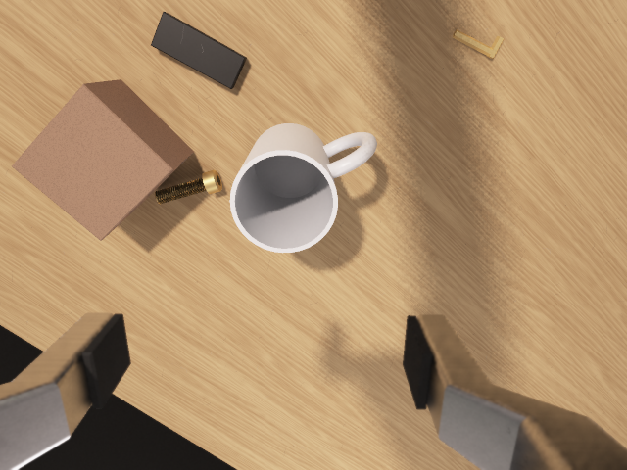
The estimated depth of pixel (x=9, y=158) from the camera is 14 inches.
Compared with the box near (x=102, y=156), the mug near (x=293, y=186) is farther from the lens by 3 inches.
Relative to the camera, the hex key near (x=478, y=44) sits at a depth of 13 inches.
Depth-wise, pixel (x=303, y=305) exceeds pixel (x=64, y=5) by 4 inches.
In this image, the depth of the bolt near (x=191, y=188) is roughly 14 inches.
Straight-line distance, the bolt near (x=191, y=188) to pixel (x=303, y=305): 6 inches.
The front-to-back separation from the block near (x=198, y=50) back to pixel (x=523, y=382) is 6 inches.
